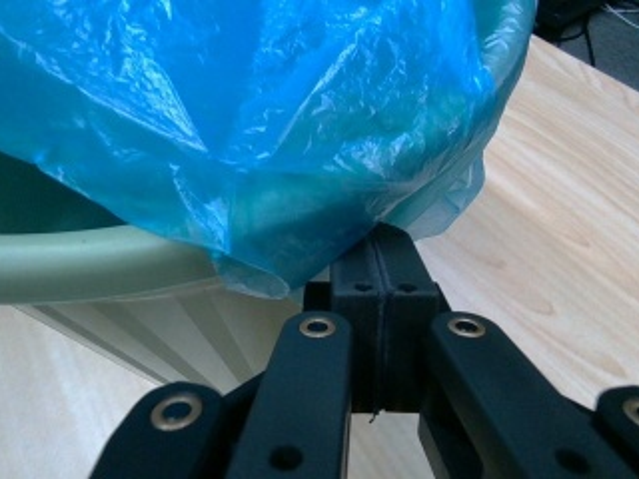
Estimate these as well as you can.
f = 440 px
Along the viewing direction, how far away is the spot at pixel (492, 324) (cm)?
Along the camera's viewing axis, the spot at pixel (492, 324) is 7.2 centimeters out.
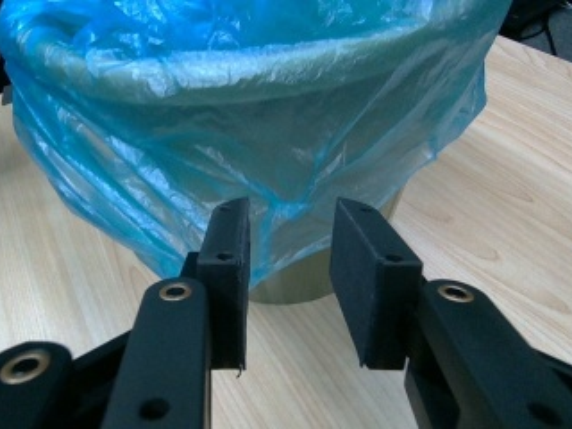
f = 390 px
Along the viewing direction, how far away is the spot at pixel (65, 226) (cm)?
Along the camera's viewing axis, the spot at pixel (65, 226) is 33.4 centimeters out.
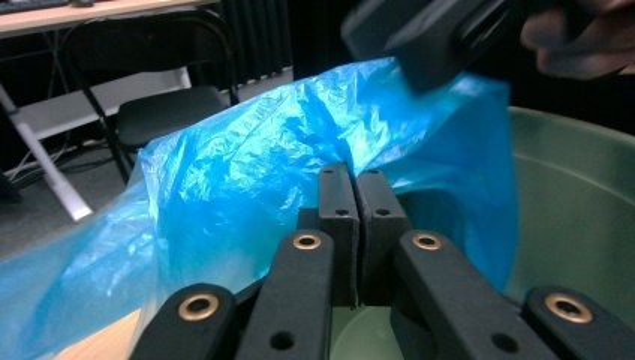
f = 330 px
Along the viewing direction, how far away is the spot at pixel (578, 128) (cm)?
Along the camera's viewing axis, the spot at pixel (578, 128) is 19.6 centimeters out.
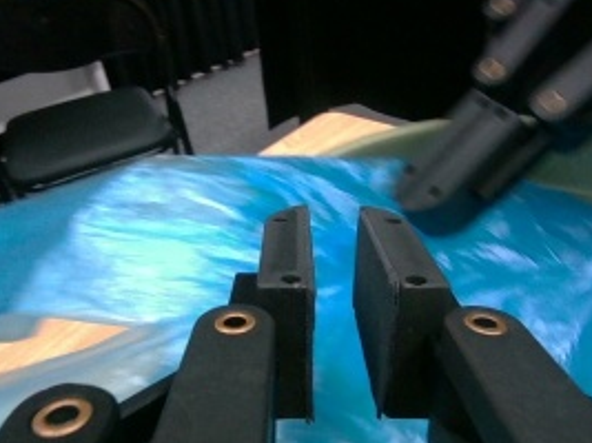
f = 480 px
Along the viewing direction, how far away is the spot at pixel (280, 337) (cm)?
Along the camera's viewing axis, the spot at pixel (280, 337) is 7.8 centimeters out.
